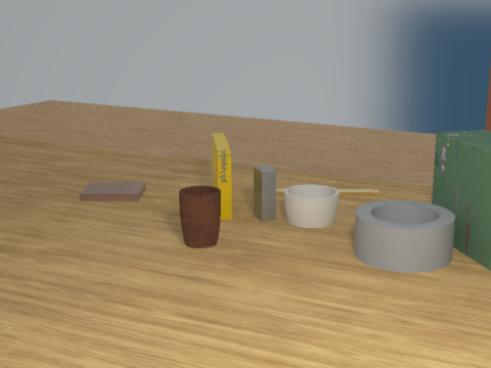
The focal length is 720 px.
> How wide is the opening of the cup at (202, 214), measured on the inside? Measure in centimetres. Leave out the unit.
4.1
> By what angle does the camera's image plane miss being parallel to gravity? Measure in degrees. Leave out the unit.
15
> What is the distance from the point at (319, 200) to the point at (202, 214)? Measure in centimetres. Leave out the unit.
15.6
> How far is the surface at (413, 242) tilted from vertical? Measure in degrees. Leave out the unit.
0
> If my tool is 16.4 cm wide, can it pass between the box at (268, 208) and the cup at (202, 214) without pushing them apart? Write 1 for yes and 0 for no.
0
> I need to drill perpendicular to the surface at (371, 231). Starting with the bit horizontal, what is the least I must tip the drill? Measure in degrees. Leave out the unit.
0
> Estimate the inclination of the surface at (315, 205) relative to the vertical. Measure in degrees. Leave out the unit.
3
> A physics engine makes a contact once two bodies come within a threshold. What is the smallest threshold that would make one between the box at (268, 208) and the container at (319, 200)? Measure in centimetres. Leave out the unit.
1.0
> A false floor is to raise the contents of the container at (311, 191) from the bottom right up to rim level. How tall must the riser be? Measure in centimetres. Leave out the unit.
3.4
